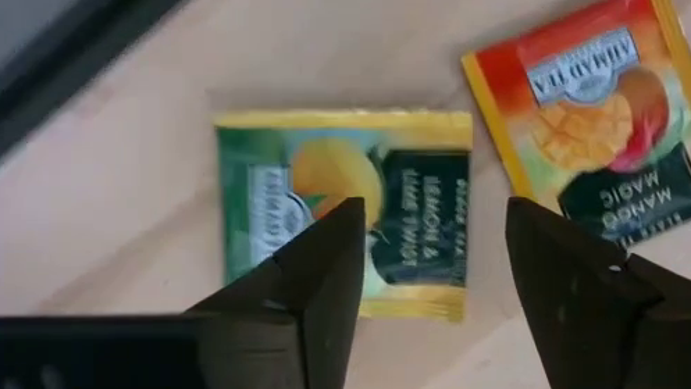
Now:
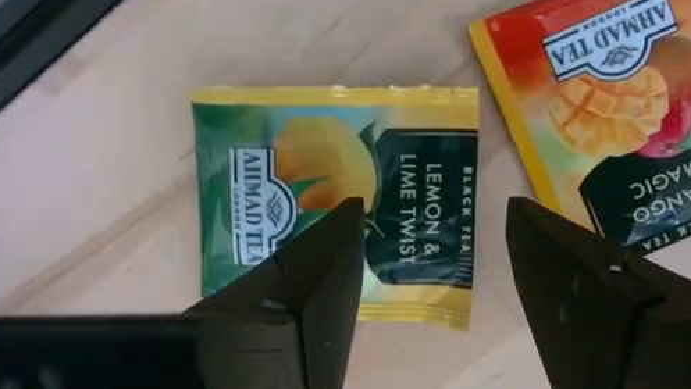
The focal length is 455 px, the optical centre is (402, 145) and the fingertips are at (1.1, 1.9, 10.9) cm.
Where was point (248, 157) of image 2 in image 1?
[266, 175]
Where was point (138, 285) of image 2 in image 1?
[168, 289]
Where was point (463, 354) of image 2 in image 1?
[457, 345]
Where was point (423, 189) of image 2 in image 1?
[423, 201]
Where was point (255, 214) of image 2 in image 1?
[274, 226]
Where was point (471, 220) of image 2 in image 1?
[464, 228]
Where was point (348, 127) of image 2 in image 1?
[356, 147]
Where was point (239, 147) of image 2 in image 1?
[258, 166]
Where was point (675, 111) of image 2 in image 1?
[637, 132]
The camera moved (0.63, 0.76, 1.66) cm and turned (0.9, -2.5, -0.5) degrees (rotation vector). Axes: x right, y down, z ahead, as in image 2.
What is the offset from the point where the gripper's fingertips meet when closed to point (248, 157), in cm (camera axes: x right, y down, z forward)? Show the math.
In image 1: (266, 175)
Lens distortion: small
With the camera's turn undone = (266, 175) rotated by (-0.9, 2.5, 0.5) degrees = (287, 181)
Disparity in x = 287 − 248 = 39 px
Pixels from centre = 287 − 402 = -115 px
Depth = (focal length × move right − pixels from centre × move ahead) / disparity = (455 × 0.63 − (-115) × 1.66) / 39 = (286.65 − (-190.9)) / 39 = 477.55 / 39 = 12.2 cm
Right of the camera = (x − centre x) × depth / focal length = (248 − 402) × 12.2 / 455 = -4.1 cm
Down from the camera = (y − centre y) × depth / focal length = (157 − 145) × 12.2 / 455 = 0.3 cm
From the fingertips = (right, down, depth) − fingertips = (-4.1, 0.3, 12.2) − (1.1, 1.9, 10.9) = (-5.2, -1.6, 1.3) cm
Between the fingers? no
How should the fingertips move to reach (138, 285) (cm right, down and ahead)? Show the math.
In image 1: (168, 289)
Lens distortion: small
With the camera's turn undone = (168, 289) rotated by (-0.9, 2.5, 0.5) degrees = (190, 292)
Disparity in x = 190 − 138 = 52 px
Pixels from centre = 190 − 402 = -212 px
Depth = (focal length × move right − pixels from centre × move ahead) / disparity = (455 × 0.63 − (-212) × 1.66) / 52 = (286.65 − (-351.92)) / 52 = 638.57 / 52 = 12.3 cm
Right of the camera = (x − centre x) × depth / focal length = (138 − 402) × 12.3 / 455 = -7.1 cm
Down from the camera = (y − centre y) × depth / focal length = (285 − 145) × 12.3 / 455 = 3.8 cm
From the fingertips = (right, down, depth) − fingertips = (-7.1, 3.8, 12.3) − (1.1, 1.9, 10.9) = (-8.2, 1.9, 1.4) cm
Between the fingers? no
